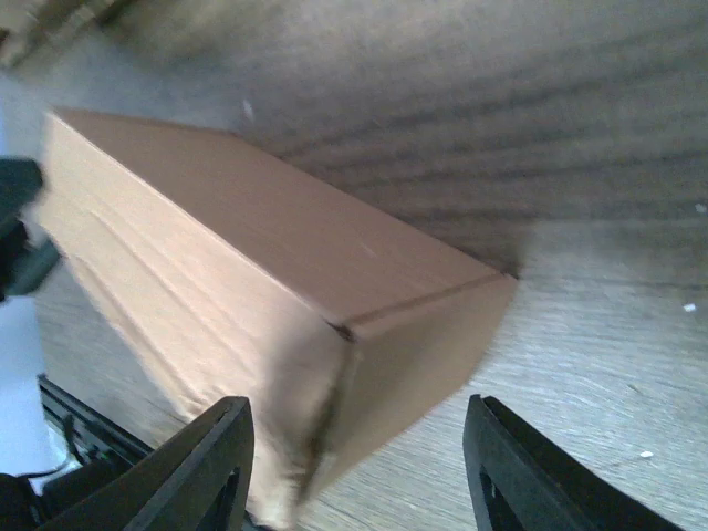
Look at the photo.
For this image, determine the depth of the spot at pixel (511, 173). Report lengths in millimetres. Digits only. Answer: 149
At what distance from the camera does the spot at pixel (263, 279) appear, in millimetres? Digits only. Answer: 101
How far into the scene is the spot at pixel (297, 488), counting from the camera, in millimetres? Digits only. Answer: 104
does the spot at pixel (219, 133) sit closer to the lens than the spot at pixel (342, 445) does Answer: no
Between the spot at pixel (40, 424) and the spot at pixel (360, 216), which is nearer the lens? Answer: spot at pixel (360, 216)
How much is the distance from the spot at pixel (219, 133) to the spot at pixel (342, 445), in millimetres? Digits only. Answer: 193
